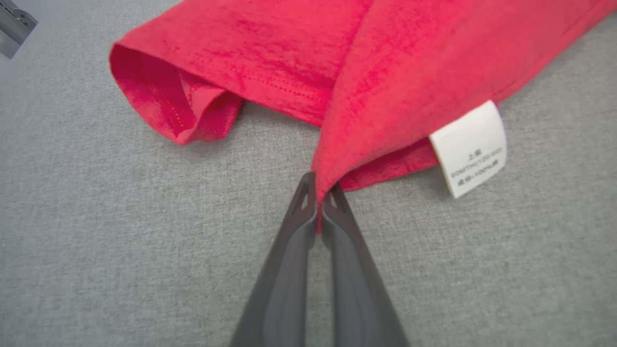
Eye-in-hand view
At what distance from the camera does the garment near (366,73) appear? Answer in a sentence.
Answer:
Measured from the camera, the garment near (366,73) is 3.8 inches away.
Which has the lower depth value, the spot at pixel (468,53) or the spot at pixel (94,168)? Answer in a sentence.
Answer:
Between the spot at pixel (468,53) and the spot at pixel (94,168), the lens is nearest to the spot at pixel (468,53).
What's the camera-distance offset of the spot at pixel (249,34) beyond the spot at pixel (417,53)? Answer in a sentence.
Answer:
The difference in camera distance, the spot at pixel (249,34) minus the spot at pixel (417,53), is 0.9 inches.
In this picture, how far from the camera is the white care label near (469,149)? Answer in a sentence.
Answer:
From the lens, the white care label near (469,149) is about 3.6 inches away.
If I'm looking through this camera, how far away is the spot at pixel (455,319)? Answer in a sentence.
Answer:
The depth of the spot at pixel (455,319) is 3.5 inches.
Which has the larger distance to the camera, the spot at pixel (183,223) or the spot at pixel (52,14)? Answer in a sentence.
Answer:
Of the spot at pixel (183,223) and the spot at pixel (52,14), the more distant from the viewpoint is the spot at pixel (52,14).
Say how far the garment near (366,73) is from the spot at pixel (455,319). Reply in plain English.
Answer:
Straight-line distance, the garment near (366,73) to the spot at pixel (455,319): 4.1 inches.
